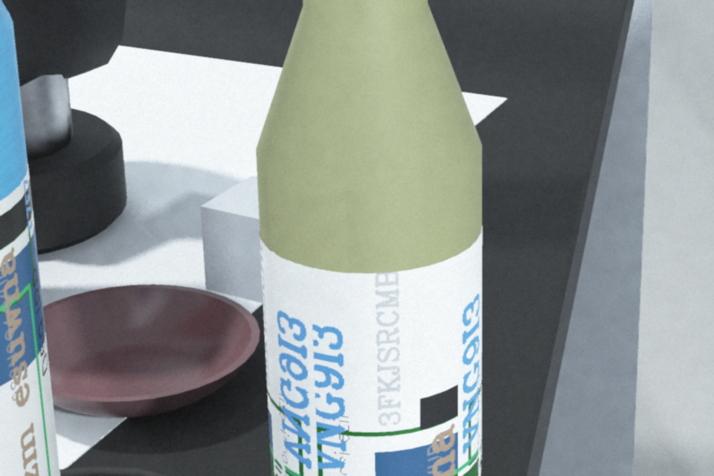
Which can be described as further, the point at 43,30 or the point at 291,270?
the point at 43,30

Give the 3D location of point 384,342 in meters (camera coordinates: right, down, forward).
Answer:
(0.007, 0.027, 0.477)

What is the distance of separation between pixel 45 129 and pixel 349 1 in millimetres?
337

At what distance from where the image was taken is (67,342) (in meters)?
0.673

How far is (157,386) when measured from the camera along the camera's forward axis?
0.648m

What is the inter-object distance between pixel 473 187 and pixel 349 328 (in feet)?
0.160

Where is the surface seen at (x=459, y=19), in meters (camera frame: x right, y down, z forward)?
(0.059, -0.125, 1.054)

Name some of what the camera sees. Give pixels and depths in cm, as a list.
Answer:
- bowl (144, 348): 67.5 cm

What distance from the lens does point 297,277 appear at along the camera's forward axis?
0.477 m

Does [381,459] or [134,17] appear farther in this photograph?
[134,17]

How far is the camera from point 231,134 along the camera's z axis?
890mm

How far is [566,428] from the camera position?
1.339 m

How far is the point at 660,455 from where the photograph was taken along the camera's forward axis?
2015 millimetres

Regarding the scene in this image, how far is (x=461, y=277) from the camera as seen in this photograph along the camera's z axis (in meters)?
0.482

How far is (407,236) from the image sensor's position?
1.529 ft

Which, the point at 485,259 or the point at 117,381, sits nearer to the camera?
the point at 117,381

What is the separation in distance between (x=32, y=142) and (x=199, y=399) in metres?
0.183

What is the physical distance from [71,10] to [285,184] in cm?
30.9
